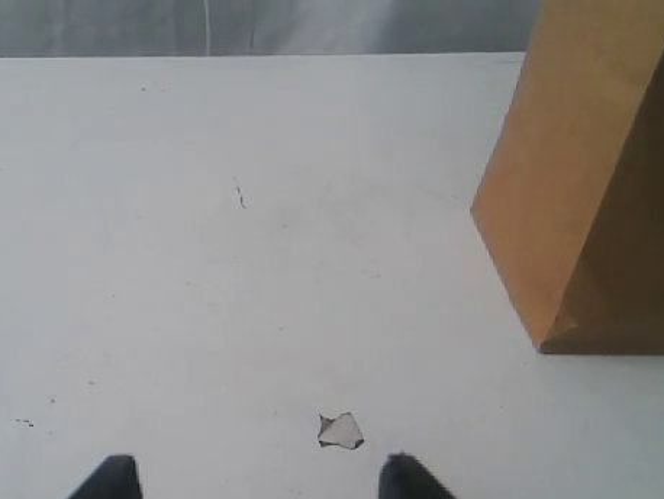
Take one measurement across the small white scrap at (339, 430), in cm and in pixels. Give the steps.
True size: about 1.9 cm
Endpoints: (319, 430), (360, 430)
Apparent size = 360 - 319 = 41 px
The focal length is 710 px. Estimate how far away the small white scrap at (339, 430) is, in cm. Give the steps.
Distance from the camera = focal length * true size / apparent size = 710 * 1.9 / 41 = 32.9 cm
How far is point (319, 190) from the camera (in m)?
0.526
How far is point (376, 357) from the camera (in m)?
0.385
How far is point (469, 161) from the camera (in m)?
0.566
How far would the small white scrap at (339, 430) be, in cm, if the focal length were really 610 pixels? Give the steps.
Distance from the camera = focal length * true size / apparent size = 610 * 1.9 / 41 = 28.3 cm
